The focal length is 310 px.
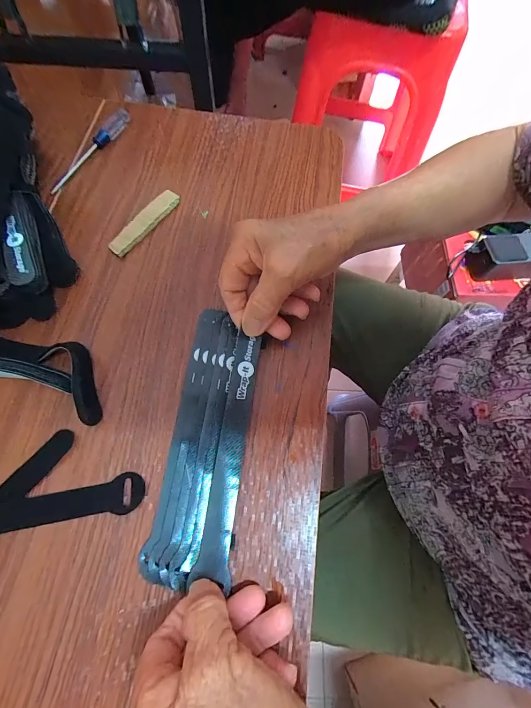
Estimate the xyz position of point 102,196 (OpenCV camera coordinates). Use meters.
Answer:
(-0.166, -0.161, 0.319)

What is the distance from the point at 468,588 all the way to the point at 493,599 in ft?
0.057

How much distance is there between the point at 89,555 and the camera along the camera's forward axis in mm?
213

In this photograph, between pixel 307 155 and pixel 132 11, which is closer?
pixel 307 155

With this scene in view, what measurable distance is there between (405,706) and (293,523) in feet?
1.698

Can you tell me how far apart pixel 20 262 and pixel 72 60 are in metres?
0.439

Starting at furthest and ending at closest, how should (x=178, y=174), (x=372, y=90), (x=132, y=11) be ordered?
(x=372, y=90) > (x=132, y=11) > (x=178, y=174)

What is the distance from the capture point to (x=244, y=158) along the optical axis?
34.4 centimetres

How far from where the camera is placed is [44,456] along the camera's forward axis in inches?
9.09

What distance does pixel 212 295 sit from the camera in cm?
28.4

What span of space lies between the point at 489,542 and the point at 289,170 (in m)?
0.380

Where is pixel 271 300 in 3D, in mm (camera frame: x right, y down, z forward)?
(4, -39, 226)

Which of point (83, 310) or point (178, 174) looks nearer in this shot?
point (83, 310)

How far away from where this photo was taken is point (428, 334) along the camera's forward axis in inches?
16.62

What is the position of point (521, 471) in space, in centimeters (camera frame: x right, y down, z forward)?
(15.0, 6.9, 18.3)

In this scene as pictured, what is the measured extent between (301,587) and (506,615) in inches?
6.95

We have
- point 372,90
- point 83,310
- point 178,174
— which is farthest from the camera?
point 372,90

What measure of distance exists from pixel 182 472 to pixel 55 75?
0.644 m

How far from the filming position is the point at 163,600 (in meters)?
0.204

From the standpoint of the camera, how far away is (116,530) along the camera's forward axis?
8.60 inches

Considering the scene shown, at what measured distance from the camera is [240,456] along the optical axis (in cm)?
23.6

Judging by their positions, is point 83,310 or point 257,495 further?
point 83,310

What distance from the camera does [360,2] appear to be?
55.0 cm
